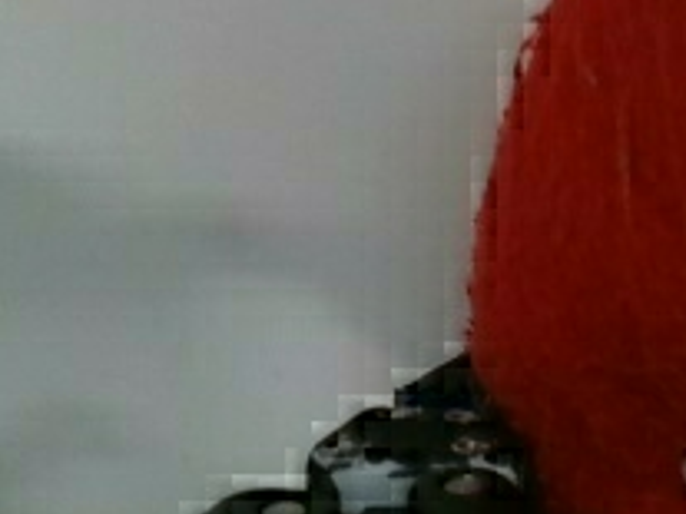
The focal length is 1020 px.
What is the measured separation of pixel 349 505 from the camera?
114mm

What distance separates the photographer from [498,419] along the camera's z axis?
12.6 centimetres

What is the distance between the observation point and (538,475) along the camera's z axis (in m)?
0.121

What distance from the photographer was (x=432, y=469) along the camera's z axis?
0.377 feet
